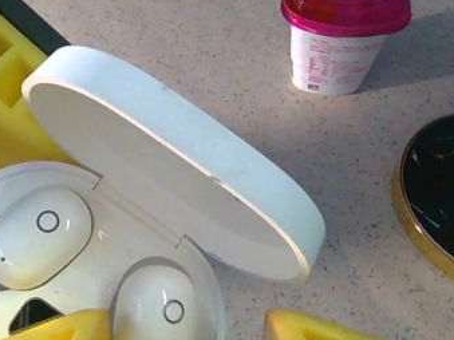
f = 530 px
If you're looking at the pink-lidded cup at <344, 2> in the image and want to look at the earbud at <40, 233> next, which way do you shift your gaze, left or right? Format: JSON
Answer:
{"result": "left"}
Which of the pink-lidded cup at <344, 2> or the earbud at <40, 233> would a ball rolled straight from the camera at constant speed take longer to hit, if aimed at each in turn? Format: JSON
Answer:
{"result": "the pink-lidded cup"}
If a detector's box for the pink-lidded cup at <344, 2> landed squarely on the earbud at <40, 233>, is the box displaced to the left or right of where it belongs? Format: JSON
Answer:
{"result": "left"}
